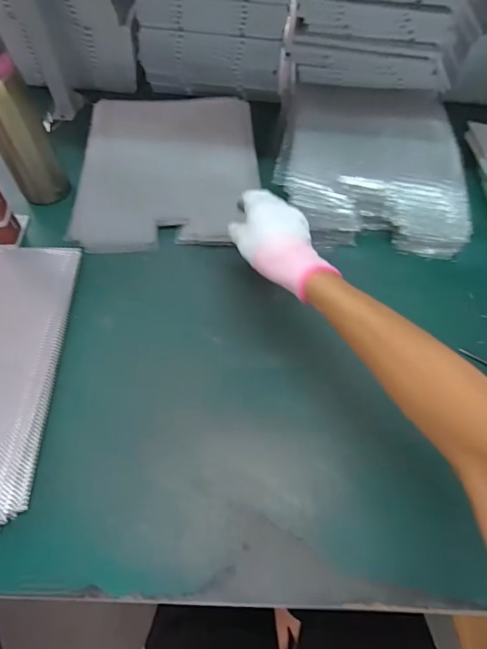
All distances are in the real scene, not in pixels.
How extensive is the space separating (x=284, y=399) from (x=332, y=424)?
69 mm

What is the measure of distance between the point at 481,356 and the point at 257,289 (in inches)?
11.91

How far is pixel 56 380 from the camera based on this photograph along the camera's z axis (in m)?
0.469

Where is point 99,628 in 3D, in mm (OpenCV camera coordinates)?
(-332, 704, 922)

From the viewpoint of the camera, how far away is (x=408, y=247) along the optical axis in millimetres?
601

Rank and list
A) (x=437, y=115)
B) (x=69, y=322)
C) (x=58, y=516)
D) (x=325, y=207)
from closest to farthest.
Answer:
1. (x=58, y=516)
2. (x=69, y=322)
3. (x=325, y=207)
4. (x=437, y=115)

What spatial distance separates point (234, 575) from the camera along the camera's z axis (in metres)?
0.383

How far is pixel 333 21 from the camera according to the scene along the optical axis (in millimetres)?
664

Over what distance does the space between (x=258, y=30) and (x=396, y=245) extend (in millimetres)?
447

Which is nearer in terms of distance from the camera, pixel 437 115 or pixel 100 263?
pixel 100 263

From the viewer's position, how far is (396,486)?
457 millimetres

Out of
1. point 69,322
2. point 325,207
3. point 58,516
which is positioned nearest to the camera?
point 58,516

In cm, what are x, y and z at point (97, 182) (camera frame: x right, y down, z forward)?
(-22.0, -21.4, 59.8)

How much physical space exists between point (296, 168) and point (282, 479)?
43.0 cm

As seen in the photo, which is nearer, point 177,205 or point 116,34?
point 177,205

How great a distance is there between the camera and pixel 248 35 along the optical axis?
69.1 centimetres

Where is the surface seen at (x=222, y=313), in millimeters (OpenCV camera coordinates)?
(-29, -16, 552)

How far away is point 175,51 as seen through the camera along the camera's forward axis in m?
0.715

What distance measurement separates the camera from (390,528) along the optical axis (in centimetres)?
44.3

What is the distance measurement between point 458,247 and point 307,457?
381 millimetres

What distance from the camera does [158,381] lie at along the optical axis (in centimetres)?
52.2

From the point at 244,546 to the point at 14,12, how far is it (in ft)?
2.807

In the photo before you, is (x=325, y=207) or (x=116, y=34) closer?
(x=325, y=207)
